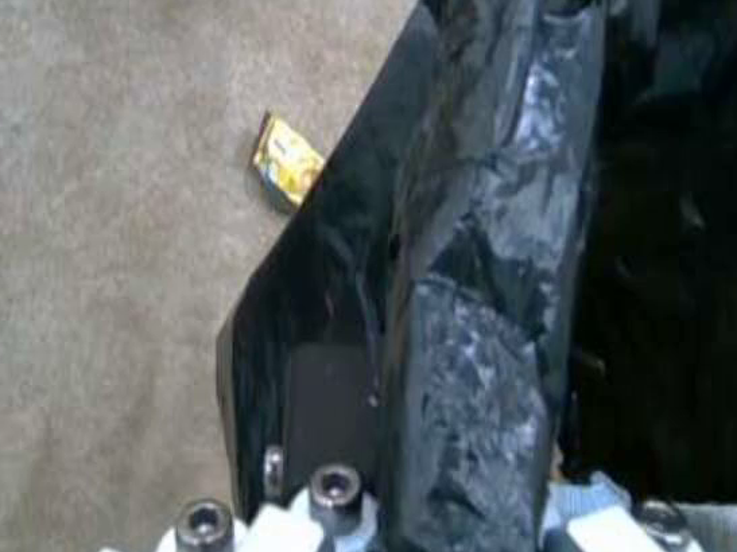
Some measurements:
Question: Could you tell me how far apart pixel (x=103, y=350) and pixel (x=260, y=179) really are in cm? Tell me briefly.
Answer: Roughly 23 cm.

Question: I need to know if pixel (x=19, y=489) is closer than 82 cm to the camera.
Answer: yes

Question: Would pixel (x=15, y=183) be more than 120 cm from the camera in this shot?
Answer: no

Question: If I'm looking through this camera, how far away is pixel (x=511, y=551) in cm? Tell me briefly.
Answer: About 8 cm from the camera.

Question: Give me the range from the camera to pixel (x=103, y=350). (Unit: cm) Answer in a sentence.
Answer: Its depth is about 60 cm.

